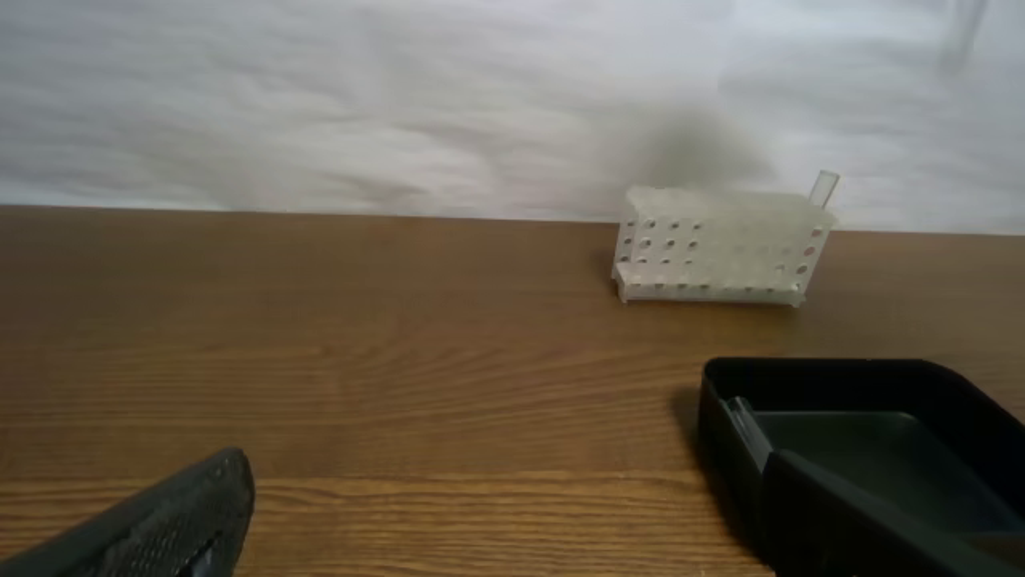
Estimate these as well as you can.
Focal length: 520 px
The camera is twenty-five centimetres above the table.
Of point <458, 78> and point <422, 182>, point <422, 182> is lower.
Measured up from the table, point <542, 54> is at nineteen centimetres.
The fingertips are seventeen centimetres off the table.
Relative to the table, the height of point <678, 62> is nineteen centimetres.
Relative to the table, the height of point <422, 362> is zero centimetres.
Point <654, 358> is zero centimetres above the table.
